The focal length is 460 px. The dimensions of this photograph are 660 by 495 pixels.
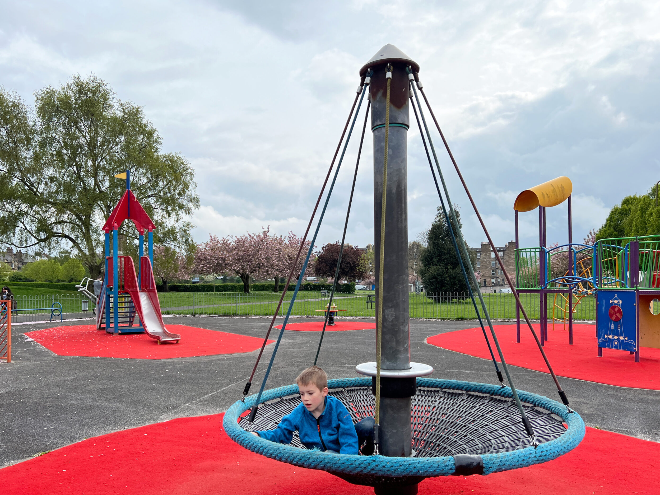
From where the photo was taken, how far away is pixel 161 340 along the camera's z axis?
12.8 meters

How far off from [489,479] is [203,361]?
7313 mm

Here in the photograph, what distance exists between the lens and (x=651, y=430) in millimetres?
5023

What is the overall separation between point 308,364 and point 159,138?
2918 cm

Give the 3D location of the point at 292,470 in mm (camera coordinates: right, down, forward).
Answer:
(-313, 1880, 3929)

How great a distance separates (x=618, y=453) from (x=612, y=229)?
53555 mm

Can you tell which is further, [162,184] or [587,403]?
[162,184]

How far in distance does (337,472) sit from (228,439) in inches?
114

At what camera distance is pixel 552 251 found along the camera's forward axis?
12.7m

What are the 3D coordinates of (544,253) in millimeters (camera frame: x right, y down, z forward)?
(5742, 167, 12409)

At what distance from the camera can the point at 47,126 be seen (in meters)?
30.6

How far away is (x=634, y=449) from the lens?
4.36 metres

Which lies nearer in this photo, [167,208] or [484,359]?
[484,359]

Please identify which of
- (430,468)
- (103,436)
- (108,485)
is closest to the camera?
(430,468)

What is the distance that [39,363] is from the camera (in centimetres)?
972

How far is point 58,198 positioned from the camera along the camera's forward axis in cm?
3037

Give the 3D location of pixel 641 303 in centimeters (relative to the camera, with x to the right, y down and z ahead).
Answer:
(709, 127, 1053)

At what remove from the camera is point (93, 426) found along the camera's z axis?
205 inches

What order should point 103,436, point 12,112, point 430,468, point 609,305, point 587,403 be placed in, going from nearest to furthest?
point 430,468
point 103,436
point 587,403
point 609,305
point 12,112

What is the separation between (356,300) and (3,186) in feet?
78.2

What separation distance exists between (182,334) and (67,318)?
11260 mm

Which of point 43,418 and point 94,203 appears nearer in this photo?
point 43,418

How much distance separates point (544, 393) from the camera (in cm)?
666
